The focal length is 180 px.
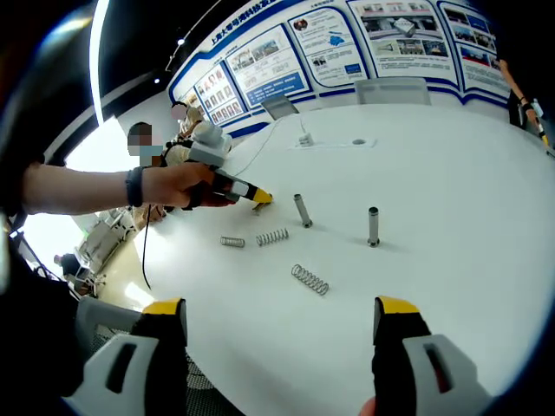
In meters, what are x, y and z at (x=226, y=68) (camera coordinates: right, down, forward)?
(-0.873, -2.343, 2.133)

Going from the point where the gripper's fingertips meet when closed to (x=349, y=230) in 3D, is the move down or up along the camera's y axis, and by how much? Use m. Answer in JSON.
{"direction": "up", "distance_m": 0.040}

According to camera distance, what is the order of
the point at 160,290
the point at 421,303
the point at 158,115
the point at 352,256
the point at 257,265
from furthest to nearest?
the point at 158,115 → the point at 160,290 → the point at 257,265 → the point at 352,256 → the point at 421,303

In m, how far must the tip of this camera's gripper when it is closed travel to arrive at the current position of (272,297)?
0.098

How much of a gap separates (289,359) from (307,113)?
116.6cm

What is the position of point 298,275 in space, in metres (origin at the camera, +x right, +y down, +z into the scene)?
(0.021, 0.074, 0.216)

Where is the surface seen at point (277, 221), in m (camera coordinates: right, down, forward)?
(-0.006, 0.011, 0.322)

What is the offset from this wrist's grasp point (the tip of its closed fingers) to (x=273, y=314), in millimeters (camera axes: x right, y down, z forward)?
(-13, 56, 69)

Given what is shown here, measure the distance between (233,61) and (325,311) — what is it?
3138 millimetres

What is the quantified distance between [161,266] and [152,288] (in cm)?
6.2

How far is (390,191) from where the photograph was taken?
0.270 m

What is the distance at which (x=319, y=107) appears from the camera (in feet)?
6.579

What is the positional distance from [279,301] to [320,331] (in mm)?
65

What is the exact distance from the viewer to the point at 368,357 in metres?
0.119

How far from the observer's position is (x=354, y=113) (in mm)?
700

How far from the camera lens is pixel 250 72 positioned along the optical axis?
2.038 metres

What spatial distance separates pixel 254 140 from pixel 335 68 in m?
1.604

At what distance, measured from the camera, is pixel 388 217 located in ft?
0.767

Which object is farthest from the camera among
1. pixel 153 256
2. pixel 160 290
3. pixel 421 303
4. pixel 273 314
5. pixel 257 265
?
pixel 153 256

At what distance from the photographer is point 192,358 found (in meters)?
0.168

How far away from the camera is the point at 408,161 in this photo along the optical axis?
0.308 metres

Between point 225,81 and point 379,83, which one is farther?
point 225,81

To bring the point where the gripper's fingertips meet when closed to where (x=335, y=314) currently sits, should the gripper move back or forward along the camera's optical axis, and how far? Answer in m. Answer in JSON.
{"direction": "forward", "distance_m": 0.043}

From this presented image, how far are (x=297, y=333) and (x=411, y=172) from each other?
1.108 ft

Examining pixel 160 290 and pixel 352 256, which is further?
pixel 160 290

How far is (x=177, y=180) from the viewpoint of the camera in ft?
0.767

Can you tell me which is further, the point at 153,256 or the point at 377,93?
the point at 377,93
